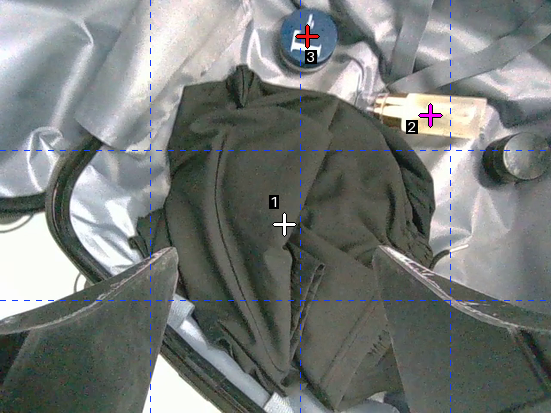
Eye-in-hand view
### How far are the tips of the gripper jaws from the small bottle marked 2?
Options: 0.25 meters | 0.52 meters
0.25 meters

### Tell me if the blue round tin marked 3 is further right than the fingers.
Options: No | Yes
Yes

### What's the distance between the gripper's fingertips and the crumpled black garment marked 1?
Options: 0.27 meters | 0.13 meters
0.13 meters

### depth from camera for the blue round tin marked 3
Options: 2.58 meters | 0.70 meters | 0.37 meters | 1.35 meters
0.37 meters

